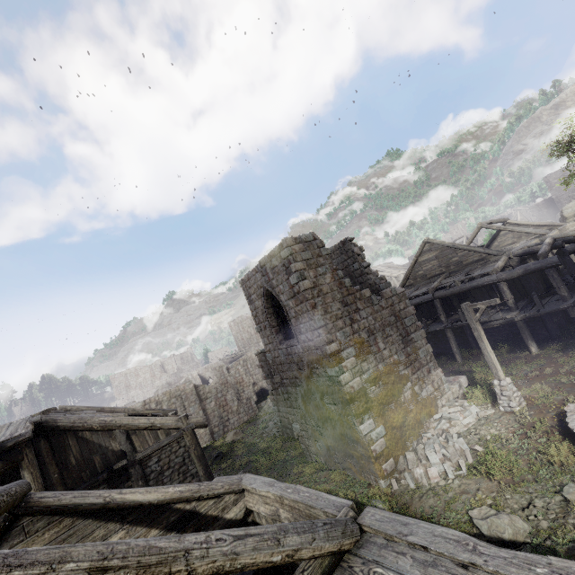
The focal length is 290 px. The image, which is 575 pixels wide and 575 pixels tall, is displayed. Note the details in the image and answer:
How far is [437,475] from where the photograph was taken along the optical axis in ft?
34.0

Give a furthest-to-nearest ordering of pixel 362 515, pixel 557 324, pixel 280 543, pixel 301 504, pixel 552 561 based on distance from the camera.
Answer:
pixel 557 324 > pixel 301 504 > pixel 362 515 > pixel 280 543 > pixel 552 561

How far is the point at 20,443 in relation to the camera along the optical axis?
29.1ft

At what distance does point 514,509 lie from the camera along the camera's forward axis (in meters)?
7.96

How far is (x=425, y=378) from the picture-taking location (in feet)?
45.6

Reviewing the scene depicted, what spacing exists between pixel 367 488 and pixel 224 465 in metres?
12.9

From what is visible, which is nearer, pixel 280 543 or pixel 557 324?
pixel 280 543

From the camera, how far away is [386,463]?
11.5m

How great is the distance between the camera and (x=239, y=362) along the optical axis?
3697 cm

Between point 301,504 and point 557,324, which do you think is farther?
point 557,324

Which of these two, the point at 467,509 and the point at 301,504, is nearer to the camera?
the point at 301,504

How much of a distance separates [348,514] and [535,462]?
25.2ft

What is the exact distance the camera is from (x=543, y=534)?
23.0 ft

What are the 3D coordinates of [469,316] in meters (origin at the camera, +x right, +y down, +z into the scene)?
(8.14, 1.31, 12.87)

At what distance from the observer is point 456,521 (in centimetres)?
833

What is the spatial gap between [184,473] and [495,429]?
1326 centimetres

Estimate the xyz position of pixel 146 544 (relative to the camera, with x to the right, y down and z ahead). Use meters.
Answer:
(-1.58, 2.88, 3.23)

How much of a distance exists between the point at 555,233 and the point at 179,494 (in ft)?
97.9

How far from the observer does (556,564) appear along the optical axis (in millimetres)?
3127

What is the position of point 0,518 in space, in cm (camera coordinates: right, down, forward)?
(-560, 451, 561)

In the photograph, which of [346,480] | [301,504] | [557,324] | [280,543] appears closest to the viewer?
[280,543]

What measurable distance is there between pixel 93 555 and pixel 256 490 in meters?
5.26

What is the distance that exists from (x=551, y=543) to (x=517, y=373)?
10339 mm
